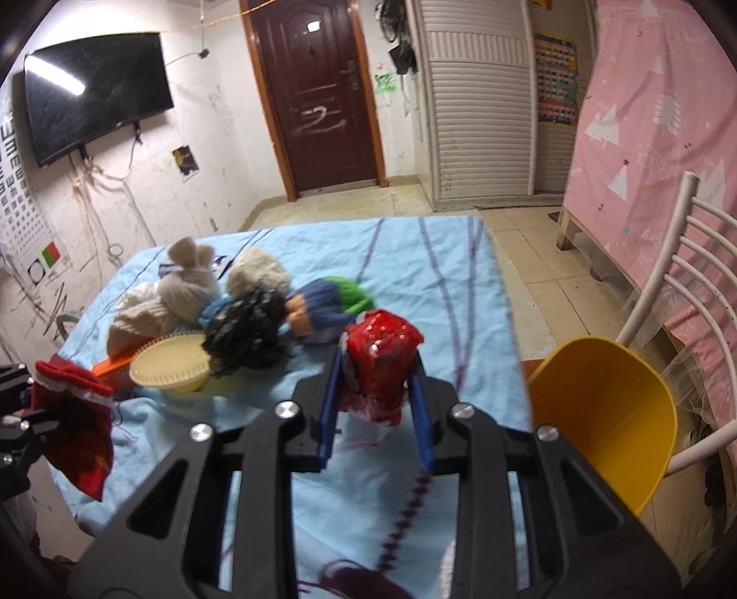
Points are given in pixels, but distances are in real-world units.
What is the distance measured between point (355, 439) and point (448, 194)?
1.901 m

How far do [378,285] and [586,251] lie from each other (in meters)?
1.559

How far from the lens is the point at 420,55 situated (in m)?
1.190

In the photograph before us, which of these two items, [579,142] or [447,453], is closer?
[447,453]

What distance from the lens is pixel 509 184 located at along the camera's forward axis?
1731 millimetres

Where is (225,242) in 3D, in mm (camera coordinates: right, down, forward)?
(-198, -65, 343)

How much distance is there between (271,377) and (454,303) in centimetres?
13.9

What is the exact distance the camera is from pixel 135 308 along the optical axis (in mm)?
182

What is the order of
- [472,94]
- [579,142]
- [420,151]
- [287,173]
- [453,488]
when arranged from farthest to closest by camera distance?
1. [287,173]
2. [420,151]
3. [472,94]
4. [579,142]
5. [453,488]

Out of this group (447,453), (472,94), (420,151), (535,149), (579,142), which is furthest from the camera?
(420,151)

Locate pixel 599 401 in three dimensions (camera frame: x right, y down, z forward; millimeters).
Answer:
(332, 163, 292)

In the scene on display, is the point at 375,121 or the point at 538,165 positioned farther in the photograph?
the point at 375,121

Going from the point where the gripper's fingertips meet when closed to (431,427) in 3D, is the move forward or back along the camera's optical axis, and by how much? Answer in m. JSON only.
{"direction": "back", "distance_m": 0.055}

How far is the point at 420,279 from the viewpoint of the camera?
0.226m

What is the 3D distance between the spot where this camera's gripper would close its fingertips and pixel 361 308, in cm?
6.1

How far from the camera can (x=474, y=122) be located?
1.459 metres

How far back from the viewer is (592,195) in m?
0.998

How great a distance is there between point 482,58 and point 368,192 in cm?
145.6

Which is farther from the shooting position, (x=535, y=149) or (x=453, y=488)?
(x=535, y=149)

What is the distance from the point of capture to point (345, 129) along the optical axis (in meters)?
2.076

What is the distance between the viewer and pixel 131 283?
321 mm

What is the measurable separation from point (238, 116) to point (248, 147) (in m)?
0.303

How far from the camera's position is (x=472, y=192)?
1.791m

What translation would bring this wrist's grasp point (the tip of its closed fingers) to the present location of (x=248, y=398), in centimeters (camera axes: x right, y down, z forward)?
(-8.1, 3.3, 3.3)

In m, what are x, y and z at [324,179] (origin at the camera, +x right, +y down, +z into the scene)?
(-0.431, -0.991, 2.367)

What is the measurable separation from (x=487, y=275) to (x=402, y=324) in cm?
14.0

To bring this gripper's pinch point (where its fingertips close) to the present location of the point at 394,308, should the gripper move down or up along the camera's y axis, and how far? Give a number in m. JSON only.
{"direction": "up", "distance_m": 0.024}
